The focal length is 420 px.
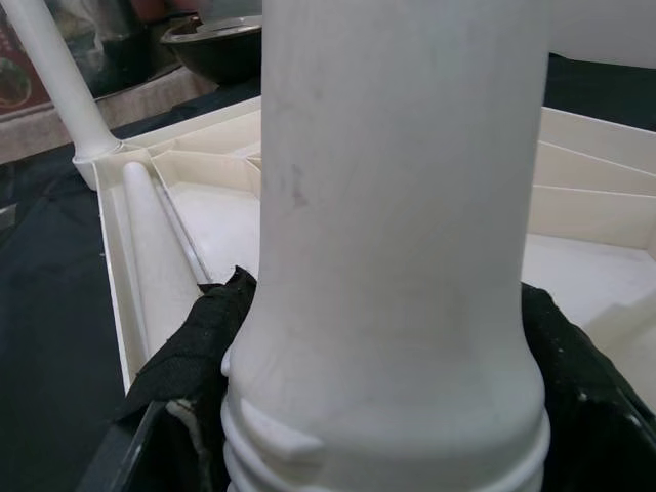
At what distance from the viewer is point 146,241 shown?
0.922 feet

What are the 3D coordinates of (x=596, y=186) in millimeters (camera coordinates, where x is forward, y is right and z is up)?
(267, 167, 38)

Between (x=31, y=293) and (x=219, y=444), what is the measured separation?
310 mm

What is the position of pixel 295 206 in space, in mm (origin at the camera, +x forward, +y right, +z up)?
(59, -5, 5)

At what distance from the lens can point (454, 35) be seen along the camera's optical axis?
0.171 feet

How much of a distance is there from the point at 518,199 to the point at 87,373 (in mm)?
245

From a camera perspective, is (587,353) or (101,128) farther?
(101,128)

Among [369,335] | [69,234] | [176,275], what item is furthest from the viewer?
[69,234]

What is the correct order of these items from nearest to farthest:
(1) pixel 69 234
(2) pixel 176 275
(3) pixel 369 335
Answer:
(3) pixel 369 335, (2) pixel 176 275, (1) pixel 69 234

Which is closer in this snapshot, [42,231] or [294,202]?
[294,202]

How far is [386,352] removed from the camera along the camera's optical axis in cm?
5.5

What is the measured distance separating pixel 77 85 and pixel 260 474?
1.479ft

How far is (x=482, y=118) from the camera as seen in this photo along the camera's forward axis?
0.182ft

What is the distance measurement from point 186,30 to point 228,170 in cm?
61.0

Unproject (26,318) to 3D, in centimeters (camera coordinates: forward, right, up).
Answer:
(27.7, -20.4, -4.9)

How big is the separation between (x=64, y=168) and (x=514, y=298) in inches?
23.09

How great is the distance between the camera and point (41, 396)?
220 mm

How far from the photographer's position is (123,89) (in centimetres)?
87.5

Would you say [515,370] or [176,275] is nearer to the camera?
[515,370]

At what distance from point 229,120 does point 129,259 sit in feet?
0.749

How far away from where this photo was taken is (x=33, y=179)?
502 millimetres

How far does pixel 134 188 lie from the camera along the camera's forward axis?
366mm

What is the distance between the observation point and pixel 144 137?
1.489ft
